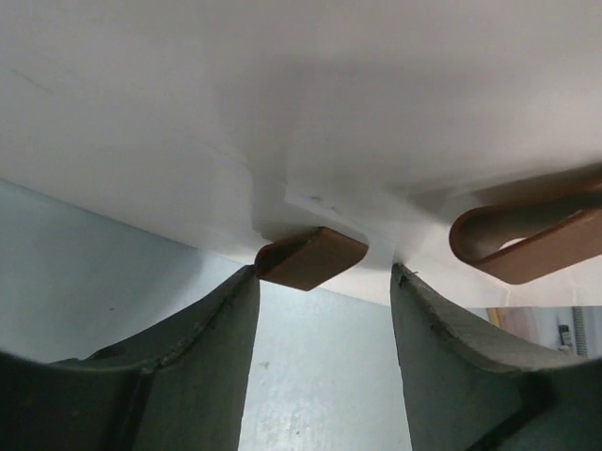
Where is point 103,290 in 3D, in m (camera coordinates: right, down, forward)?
(-0.063, 0.021, 0.134)

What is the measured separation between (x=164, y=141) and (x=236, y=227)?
4.7 centimetres

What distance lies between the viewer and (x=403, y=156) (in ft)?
0.221

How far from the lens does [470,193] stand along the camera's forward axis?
77 mm

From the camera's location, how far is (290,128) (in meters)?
0.065

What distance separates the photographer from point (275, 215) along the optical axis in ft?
0.349

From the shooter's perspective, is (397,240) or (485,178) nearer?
(485,178)

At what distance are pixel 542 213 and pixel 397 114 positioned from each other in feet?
0.115

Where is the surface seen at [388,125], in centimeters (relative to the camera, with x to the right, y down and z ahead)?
(1.3, -1.5, 6.0)

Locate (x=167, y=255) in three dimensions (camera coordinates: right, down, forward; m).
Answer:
(-0.048, 0.011, 0.149)

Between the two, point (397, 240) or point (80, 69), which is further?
point (397, 240)

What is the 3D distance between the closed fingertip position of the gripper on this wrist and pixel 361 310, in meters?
0.071

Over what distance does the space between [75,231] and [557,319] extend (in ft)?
1.450

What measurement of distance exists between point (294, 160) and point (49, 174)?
0.232 ft

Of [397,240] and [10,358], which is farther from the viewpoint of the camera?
[397,240]

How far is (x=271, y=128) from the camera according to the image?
66 mm

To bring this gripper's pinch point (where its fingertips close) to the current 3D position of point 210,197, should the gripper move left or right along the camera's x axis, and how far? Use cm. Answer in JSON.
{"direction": "left", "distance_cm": 3.1}

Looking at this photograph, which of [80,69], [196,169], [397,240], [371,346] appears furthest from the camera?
[371,346]

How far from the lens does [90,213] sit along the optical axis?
0.135 m

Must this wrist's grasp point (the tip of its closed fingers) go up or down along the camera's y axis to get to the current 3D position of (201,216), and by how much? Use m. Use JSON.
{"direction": "up", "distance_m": 0.021}

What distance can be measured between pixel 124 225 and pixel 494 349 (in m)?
0.120

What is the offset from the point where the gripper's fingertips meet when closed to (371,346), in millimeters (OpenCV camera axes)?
(28, 45, 61)

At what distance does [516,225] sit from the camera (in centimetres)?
7.3

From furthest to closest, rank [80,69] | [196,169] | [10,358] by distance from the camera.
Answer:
1. [196,169]
2. [80,69]
3. [10,358]

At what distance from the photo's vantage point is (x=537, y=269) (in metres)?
0.077

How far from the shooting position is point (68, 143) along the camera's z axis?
8.6cm

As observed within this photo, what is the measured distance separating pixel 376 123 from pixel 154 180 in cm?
5.9
